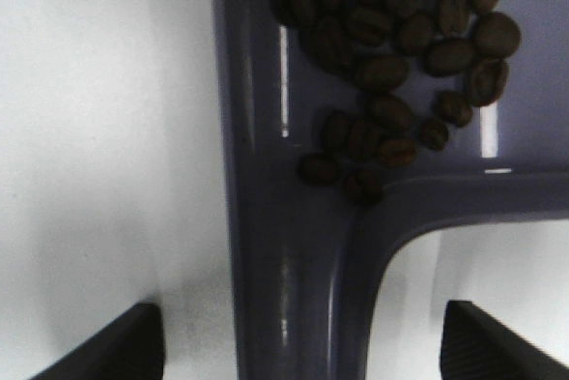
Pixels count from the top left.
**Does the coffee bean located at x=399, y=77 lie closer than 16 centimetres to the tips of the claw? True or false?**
True

